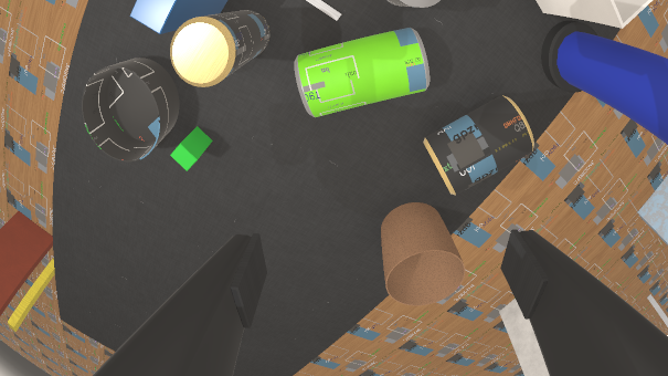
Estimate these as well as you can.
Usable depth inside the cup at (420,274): 4 inches
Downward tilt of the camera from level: 59 degrees
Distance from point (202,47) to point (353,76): 5 inches
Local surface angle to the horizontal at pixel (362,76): 4 degrees
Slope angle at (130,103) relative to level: 0 degrees
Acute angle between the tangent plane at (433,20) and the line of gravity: 90 degrees
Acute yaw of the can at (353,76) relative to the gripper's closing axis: 13 degrees
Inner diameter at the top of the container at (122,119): 4 inches
